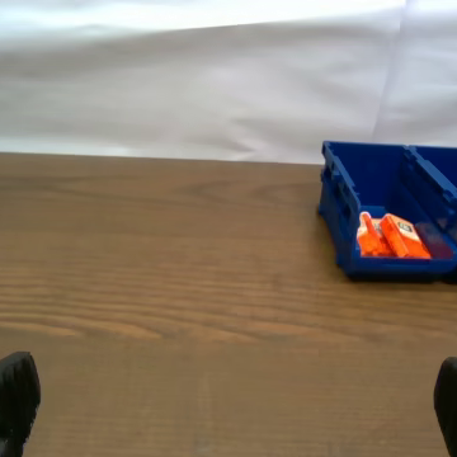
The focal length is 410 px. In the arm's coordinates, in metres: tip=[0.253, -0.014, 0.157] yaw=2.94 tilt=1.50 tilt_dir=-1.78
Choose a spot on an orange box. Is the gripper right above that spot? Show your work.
Orange box: pixel (399, 232)
Where the gripper would land: below the image
Gap right in the image ≈ 0.149 m
Gap up in the image ≈ 0.276 m
Image right, in the arm's axes = (cos(yaw), sin(yaw)) = (cos(2.94), sin(2.94)) = (-0.980, 0.200)
Image up, in the arm's axes = (-sin(yaw), cos(yaw)) = (-0.200, -0.980)
Move = gap right * image right + gap up * image up = 0.149 * (-0.980, 0.200) + 0.276 * (-0.200, -0.980) = (-0.201, -0.241) m
Goal = tip + move = (0.253, -0.014) + (-0.201, -0.241) = (0.052, -0.255) m
Distance to move = sqrt((-0.201)^2 + (-0.241)^2) = 0.314 m
Lined up (within 0.02 m)? 0.314 >= 0.02, so no
